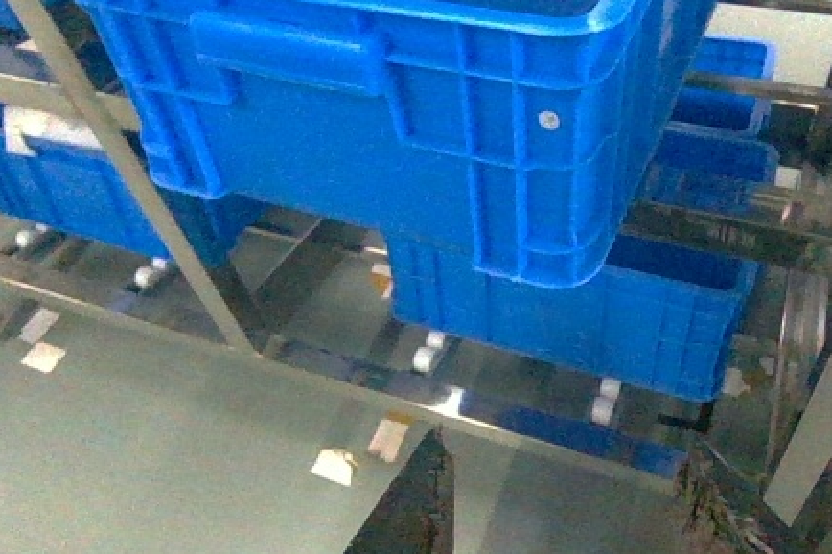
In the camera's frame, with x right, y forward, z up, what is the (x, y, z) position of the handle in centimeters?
(-11.7, 37.8, 11.9)
